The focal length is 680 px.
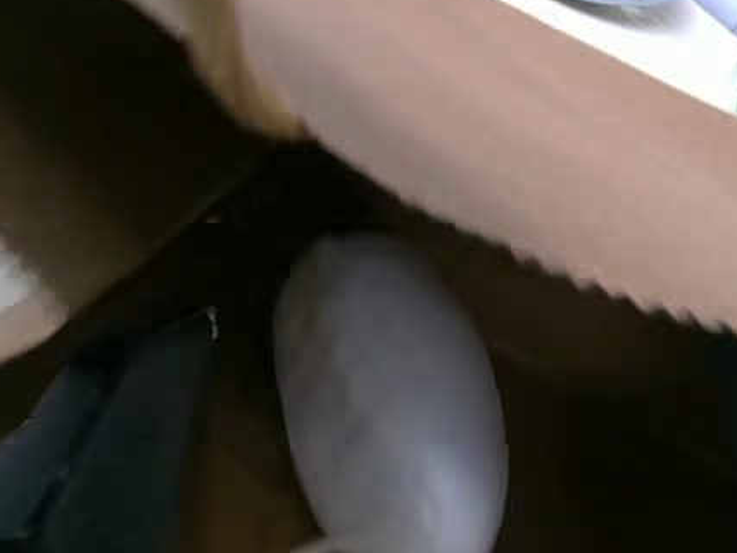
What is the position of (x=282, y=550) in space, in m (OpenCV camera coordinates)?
(-0.014, 0.046, 0.116)

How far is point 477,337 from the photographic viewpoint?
4.94 inches

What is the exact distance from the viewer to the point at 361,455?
0.112 meters

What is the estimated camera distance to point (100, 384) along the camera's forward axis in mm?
70

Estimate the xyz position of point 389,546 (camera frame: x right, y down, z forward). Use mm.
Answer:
(3, 42, 108)

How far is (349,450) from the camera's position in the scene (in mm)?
114

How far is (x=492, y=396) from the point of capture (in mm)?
122

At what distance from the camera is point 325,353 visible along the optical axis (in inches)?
4.79

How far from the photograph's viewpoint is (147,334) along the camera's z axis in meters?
0.079

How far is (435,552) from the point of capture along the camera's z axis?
0.342 ft

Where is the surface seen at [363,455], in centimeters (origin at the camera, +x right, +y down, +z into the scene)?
(-0.1, 2.9, 11.2)

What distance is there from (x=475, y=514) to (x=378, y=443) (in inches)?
0.73

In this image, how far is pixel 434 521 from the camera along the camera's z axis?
0.104 metres
